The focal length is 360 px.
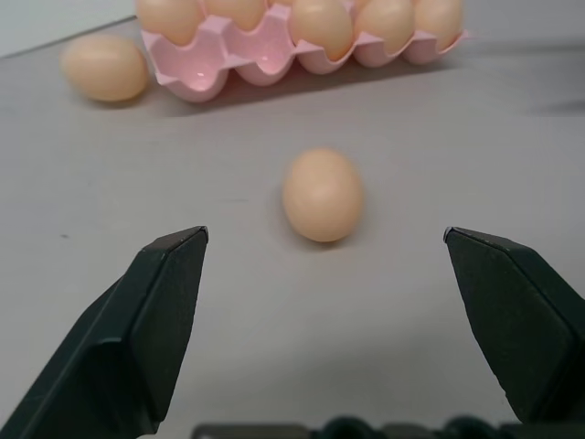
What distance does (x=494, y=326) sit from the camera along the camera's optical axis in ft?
0.261

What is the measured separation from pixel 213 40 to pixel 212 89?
1.46 inches

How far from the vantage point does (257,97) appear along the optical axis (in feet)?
0.817

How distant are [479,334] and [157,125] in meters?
0.208

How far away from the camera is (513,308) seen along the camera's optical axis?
0.241 ft

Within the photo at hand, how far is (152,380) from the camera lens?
2.54 inches

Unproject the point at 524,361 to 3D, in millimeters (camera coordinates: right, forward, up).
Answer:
(45, 70, -28)

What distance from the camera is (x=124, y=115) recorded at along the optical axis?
227 millimetres

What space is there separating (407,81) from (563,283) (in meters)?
0.240

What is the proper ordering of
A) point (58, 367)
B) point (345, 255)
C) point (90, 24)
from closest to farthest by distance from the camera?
point (58, 367) → point (345, 255) → point (90, 24)

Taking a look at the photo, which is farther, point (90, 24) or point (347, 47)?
point (90, 24)

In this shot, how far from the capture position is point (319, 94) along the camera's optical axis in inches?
10.11

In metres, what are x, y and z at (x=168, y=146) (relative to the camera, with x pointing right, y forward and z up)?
(-0.074, 0.214, 0.044)

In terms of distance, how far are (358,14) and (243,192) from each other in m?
0.164

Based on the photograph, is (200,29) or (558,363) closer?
(558,363)

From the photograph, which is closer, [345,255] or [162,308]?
[162,308]

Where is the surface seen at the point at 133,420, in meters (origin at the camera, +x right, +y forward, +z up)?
(-0.029, 0.064, -0.036)

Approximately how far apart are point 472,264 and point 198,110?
19.9 cm

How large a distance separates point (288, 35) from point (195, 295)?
0.213 m

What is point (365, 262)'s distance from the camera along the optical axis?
0.175m

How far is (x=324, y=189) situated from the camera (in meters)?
0.162

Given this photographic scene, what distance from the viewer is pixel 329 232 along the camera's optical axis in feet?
0.541

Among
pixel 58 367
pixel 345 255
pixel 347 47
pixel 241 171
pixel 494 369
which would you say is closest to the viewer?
pixel 58 367
